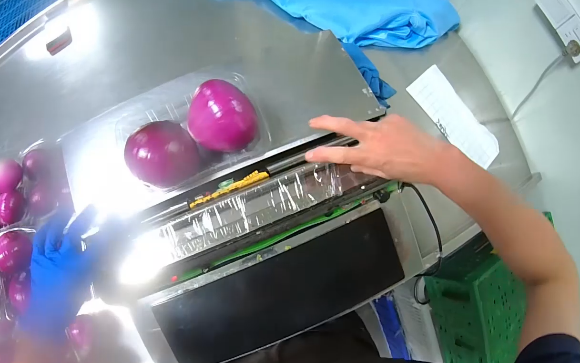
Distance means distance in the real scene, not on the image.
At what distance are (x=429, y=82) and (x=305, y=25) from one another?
1.091 ft

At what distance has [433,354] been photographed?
77.7cm

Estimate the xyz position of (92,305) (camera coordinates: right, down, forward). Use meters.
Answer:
(-0.376, 0.234, 0.435)

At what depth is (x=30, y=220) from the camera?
0.416 m

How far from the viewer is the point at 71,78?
1.864ft

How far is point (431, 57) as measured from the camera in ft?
2.330

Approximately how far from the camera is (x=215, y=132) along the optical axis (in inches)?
12.34

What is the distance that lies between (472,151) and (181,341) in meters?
0.739

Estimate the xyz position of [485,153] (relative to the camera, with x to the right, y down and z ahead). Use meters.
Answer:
(0.497, -0.083, 0.622)

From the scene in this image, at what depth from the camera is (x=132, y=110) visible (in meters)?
0.380

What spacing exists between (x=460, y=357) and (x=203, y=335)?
0.742 m

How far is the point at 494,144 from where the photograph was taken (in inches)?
24.64

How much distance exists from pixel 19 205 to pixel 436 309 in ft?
3.601

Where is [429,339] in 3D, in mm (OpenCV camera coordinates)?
(477, 492, 781)

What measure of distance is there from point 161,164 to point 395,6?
685 millimetres

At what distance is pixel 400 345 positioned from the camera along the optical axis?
1.018 m

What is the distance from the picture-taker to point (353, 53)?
57.6cm

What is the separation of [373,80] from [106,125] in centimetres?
49.2
